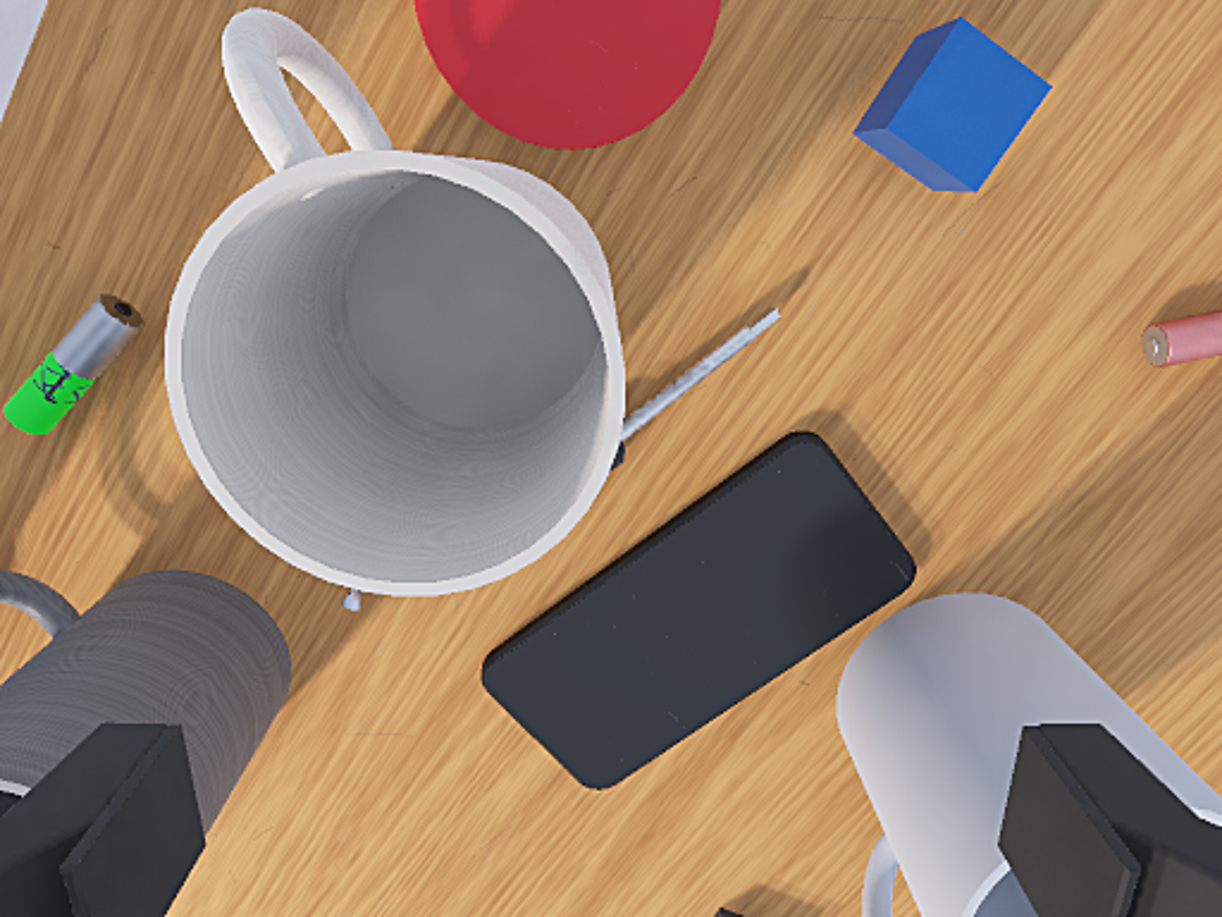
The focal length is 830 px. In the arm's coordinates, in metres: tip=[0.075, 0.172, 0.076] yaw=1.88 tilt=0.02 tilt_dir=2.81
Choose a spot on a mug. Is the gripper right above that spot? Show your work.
Mug: at (390, 345)
Spot straight below the gripper: (597, 433)
Gap right in the image ≈ -0.065 m
Gap up in the image ≈ 0.026 m
Image right, in the arm's axes = (cos(yaw), sin(yaw)) = (cos(1.88), sin(1.88)) = (-0.304, 0.953)
Image up, in the arm's axes = (-sin(yaw), cos(yaw)) = (-0.953, -0.304)
Move = gap right × image right + gap up × image up = -0.065 × (-0.304, 0.953) + 0.026 × (-0.953, -0.304) = (-0.005, -0.070) m
New position = tip + move = (0.075, 0.172) + (-0.005, -0.070) = (0.070, 0.102) m
Length of the move = √((-0.005)² + (-0.070)²) = 0.070 m
Lined up (within 0.02 m)? 0.070 ≥ 0.02, so no
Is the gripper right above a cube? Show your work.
Cube: at (951, 108)
Spot straight below the gripper: (597, 433)
Gap right in the image ≈ 0.092 m
Gap up in the image ≈ 0.095 m
Image right, in the arm's axes = (cos(yaw), sin(yaw)) = (cos(1.88), sin(1.88)) = (-0.304, 0.953)
Image up, in the arm's axes = (-sin(yaw), cos(yaw)) = (-0.953, -0.304)
Move = gap right × image right + gap up × image up = 0.092 × (-0.304, 0.953) + 0.095 × (-0.953, -0.304) = (-0.119, 0.059) m
New position = tip + move = (0.075, 0.172) + (-0.119, 0.059) = (-0.044, 0.231) m
Length of the move = √((-0.119)² + 0.059²) = 0.133 m
Lined up (within 0.02 m)? 0.133 ≥ 0.02, so no
